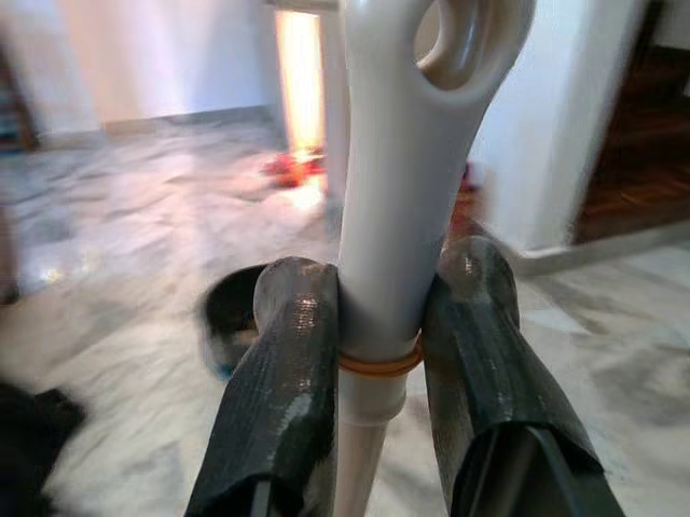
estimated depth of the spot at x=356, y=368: 9.2 cm
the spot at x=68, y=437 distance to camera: 98.6 cm
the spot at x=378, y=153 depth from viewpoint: 7.2 cm
